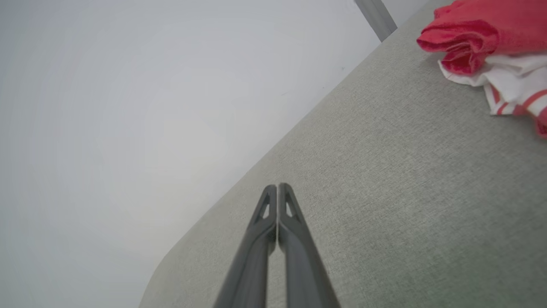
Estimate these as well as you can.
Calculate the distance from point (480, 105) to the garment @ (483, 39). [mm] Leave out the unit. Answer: 50
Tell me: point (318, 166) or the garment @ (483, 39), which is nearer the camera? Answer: garment @ (483, 39)
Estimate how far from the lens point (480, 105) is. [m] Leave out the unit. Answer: 0.16
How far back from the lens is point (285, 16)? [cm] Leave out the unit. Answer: 50
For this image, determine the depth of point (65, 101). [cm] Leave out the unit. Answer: 48
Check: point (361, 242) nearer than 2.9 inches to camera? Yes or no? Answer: No
